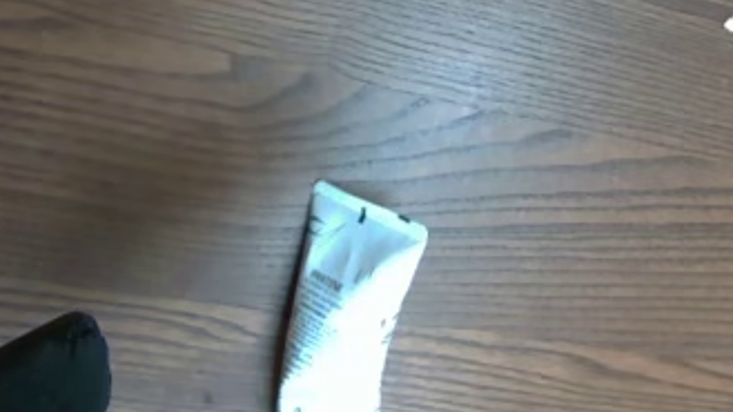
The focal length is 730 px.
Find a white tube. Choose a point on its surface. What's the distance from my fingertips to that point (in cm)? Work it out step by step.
Where the fingertips would meet: at (466, 357), depth ≈ 9.5 cm
White tube: at (364, 241), depth ≈ 33.6 cm
Forward = object depth - fingertip depth = 33.6 - 9.5 = 24.1 cm
Right of the fingertips ≈ -5.0 cm
Down from the fingertips ≈ 3.2 cm
Distance = sqrt(forward^2 + right^2 + down^2) = sqrt(24.1^2 + (-5.0)^2 + 3.2^2) = 24.8 cm
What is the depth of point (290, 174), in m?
0.368
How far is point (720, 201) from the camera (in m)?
0.439
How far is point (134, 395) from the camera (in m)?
0.349
